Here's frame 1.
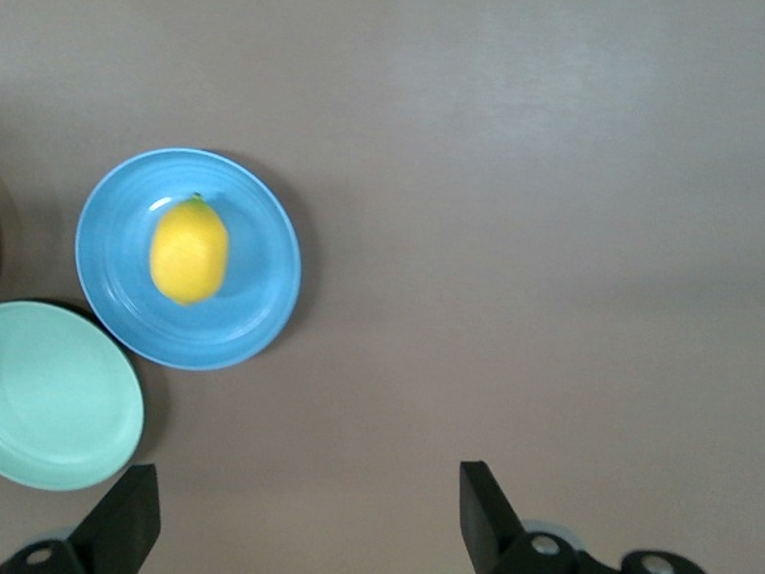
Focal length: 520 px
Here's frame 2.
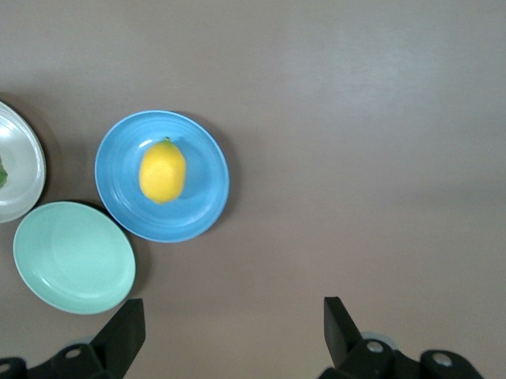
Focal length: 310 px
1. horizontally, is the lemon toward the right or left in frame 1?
left
